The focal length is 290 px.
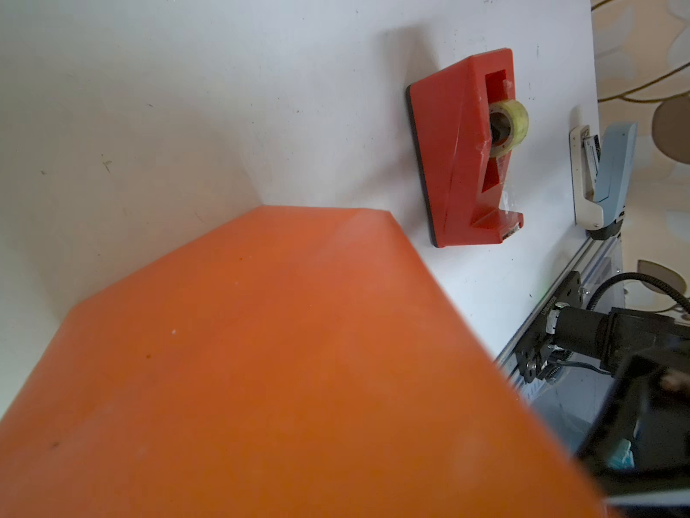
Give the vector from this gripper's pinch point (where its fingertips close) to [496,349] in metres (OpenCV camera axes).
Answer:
(0.216, 0.066, 0.327)

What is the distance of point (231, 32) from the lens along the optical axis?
0.606 ft

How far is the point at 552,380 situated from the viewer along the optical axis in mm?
532

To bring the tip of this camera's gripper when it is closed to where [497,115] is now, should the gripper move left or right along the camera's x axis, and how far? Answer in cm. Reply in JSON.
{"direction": "right", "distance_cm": 13.4}

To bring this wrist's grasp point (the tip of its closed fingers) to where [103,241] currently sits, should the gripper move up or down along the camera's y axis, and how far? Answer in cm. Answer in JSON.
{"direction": "up", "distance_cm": 6.1}

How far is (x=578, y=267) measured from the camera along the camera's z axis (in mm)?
549

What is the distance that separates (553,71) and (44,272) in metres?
0.589

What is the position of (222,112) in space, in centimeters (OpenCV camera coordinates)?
(-8.3, -9.2, 18.7)

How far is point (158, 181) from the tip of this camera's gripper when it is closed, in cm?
16.2

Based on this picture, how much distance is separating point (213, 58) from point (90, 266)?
0.143 m

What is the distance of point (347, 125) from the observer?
24.4cm

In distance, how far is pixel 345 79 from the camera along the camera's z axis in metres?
0.238

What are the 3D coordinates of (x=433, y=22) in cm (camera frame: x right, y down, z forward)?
(8.4, -21.4, 28.7)

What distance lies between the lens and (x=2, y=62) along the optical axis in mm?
127

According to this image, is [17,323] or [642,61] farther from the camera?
[642,61]

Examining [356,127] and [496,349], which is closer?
[356,127]

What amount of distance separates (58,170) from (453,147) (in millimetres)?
278

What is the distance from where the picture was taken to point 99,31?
0.481 ft

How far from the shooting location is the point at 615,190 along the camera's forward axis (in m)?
0.468

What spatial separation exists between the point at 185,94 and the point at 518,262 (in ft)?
1.438

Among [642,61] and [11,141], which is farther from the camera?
[642,61]

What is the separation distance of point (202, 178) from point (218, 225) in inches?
1.20

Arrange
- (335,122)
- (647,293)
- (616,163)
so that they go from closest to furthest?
1. (335,122)
2. (616,163)
3. (647,293)

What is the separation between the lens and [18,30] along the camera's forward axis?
0.423 feet

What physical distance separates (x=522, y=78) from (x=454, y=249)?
22.9 cm

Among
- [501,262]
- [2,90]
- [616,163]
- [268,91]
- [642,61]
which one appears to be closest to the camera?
[2,90]

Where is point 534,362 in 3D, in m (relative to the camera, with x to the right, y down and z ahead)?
(0.289, 0.149, 0.472)
